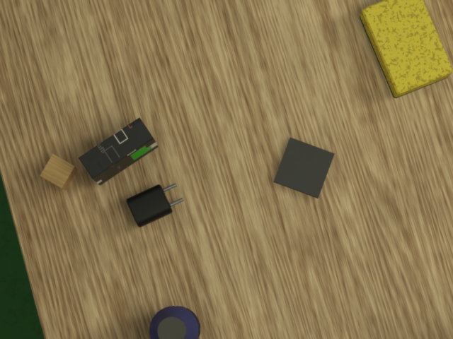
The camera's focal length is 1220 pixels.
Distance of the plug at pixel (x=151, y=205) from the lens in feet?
4.6 feet.

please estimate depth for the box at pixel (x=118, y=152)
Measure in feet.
4.5 feet.

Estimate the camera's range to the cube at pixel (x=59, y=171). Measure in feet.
4.6 feet.

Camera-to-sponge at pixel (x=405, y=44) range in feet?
4.6 feet.

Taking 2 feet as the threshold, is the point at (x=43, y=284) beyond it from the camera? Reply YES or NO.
YES.

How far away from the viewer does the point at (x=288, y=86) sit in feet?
4.7 feet.

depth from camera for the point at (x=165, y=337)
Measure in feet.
4.2 feet.

